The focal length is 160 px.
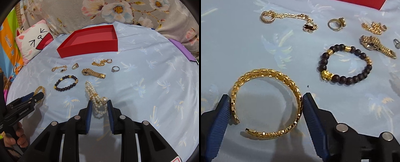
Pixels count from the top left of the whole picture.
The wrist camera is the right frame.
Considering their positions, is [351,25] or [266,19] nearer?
[266,19]

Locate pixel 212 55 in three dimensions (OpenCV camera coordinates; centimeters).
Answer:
(-8.4, -2.2, 13.9)

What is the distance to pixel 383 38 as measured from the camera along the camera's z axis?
9.48 inches

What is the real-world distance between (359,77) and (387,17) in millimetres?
207

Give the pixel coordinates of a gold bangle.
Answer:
(265, 77)

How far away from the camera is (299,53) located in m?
0.17

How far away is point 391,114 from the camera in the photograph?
165mm

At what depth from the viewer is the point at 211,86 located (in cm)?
12.5

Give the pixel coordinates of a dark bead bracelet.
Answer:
(345, 65)

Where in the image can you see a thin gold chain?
(291, 15)

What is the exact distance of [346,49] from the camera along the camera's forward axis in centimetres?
19.1

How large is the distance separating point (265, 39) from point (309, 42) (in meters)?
0.05

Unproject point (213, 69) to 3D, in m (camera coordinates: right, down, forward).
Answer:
(-0.079, -0.009, 0.133)

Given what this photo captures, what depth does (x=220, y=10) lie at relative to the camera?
0.566 ft

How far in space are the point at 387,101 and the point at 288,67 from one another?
0.403ft

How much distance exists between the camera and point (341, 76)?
0.17 metres

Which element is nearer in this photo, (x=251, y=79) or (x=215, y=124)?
(x=215, y=124)

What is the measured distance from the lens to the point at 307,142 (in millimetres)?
127

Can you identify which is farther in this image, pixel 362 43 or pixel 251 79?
pixel 362 43

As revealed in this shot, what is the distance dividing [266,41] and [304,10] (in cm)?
8.9
